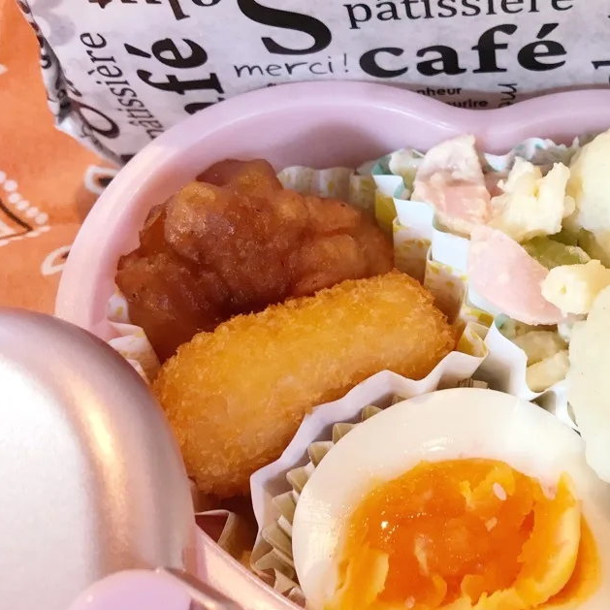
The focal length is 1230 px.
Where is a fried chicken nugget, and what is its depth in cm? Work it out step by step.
Location: (290, 370)
Edge pixels: (176, 432), (433, 298)
Span in the image = √((433 − 176)² + (432 − 298)²) = 290 px
Real span ≈ 4.1 cm
Distance from the camera = focal length × real span / span in the image = 1230 × 4.1 / 290 = 17.4 cm
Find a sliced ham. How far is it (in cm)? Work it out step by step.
Location: (509, 278)
Edge pixels: (471, 234), (549, 324)
Span in the image = √((549 − 471)² + (324 − 234)²) = 119 px
Real span ≈ 1.7 cm
Distance from the camera = focal length × real span / span in the image = 1230 × 1.7 / 119 = 17.6 cm
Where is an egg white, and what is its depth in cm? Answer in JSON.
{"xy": [457, 441], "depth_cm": 17.7}
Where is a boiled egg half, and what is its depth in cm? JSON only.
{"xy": [461, 531], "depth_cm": 16.8}
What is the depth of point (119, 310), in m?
0.183
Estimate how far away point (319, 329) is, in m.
0.179
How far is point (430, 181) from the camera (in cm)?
19.1
